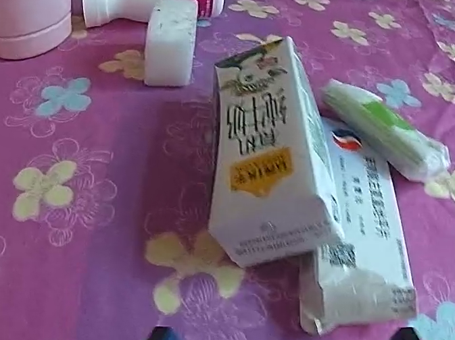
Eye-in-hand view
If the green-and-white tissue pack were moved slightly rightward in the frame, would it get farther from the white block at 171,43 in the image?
yes
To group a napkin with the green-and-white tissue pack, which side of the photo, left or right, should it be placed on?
right
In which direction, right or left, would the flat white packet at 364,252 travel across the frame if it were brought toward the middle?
left
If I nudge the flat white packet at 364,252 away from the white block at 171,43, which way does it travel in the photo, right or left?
right
